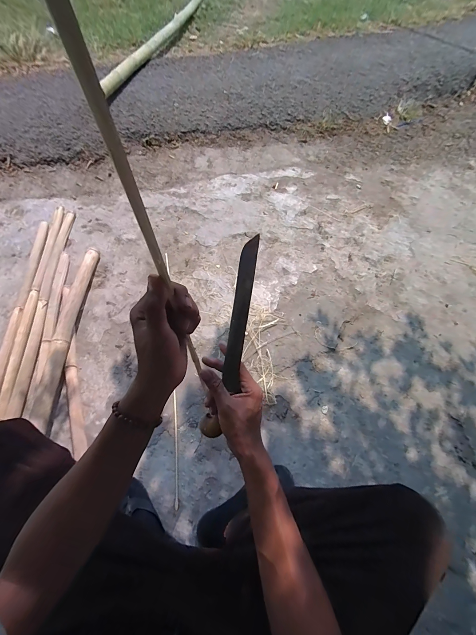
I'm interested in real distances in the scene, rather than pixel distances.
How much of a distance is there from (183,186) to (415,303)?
1.337 m

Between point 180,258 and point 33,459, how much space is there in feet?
3.184

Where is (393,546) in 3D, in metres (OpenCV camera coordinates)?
(0.233, 0.343, 0.417)

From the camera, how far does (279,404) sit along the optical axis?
927 millimetres

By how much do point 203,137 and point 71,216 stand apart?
97.4 cm

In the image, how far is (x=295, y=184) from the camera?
1629 millimetres

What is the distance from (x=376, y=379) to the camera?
0.973 meters

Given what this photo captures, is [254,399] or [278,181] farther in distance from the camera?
[278,181]

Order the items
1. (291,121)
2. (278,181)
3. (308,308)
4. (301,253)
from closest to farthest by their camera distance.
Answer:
(308,308) → (301,253) → (278,181) → (291,121)

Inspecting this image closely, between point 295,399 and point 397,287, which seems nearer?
point 295,399

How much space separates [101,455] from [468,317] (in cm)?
136.0

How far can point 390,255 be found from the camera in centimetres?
130.2

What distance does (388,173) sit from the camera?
1693 mm

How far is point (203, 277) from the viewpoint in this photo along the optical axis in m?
1.228

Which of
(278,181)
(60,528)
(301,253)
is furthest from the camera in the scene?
(278,181)

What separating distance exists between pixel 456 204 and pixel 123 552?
2014 mm

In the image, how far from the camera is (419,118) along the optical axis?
6.780 feet

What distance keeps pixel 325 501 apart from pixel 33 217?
1808mm

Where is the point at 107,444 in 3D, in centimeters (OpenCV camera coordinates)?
(-14.8, 14.5, 31.6)

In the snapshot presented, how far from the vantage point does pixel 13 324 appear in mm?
1040

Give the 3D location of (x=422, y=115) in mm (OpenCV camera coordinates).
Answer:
(1385, -1518, 2086)

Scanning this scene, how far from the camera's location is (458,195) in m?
1.573

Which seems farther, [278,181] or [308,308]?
[278,181]
